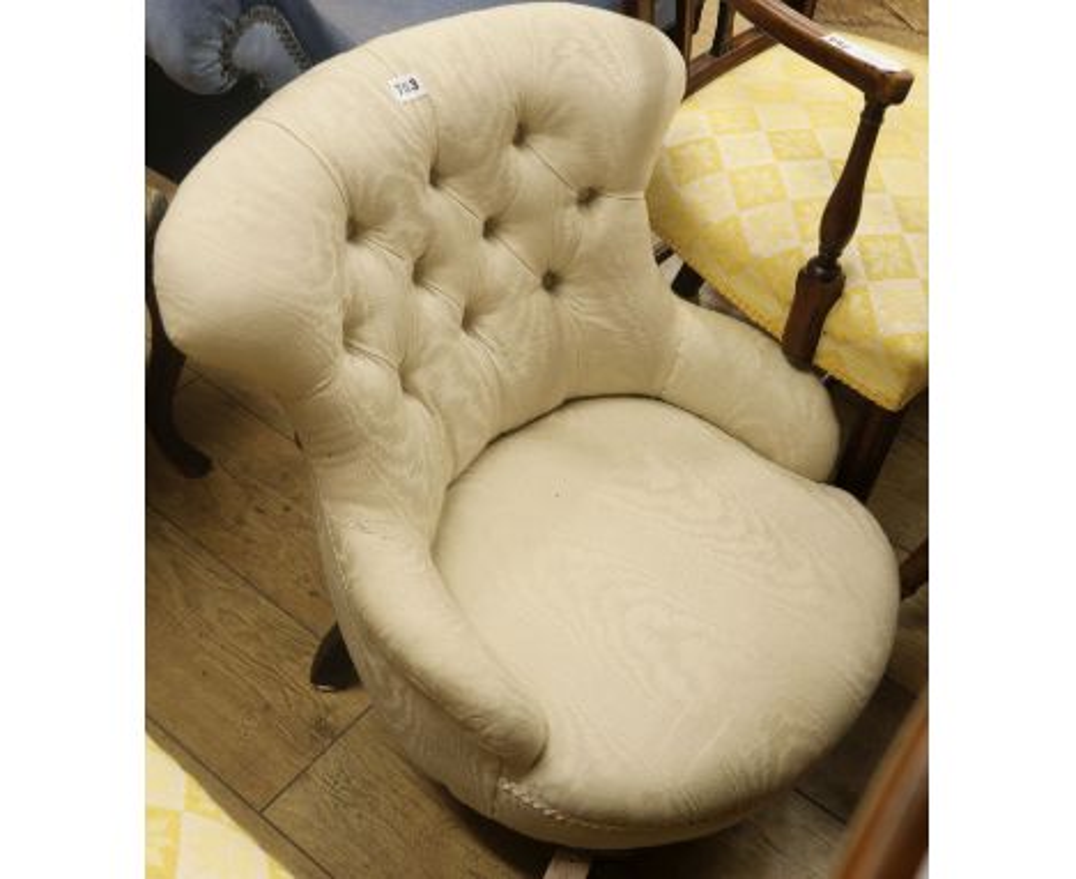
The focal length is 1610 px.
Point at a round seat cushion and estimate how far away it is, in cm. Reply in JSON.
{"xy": [665, 615], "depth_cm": 166.4}
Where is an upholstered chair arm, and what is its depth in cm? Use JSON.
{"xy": [433, 640], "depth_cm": 152.5}
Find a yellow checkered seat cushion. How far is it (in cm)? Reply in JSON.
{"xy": [780, 196], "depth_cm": 194.5}
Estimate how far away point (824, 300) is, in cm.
185.2
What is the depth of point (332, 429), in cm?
155.6
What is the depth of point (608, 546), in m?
1.723
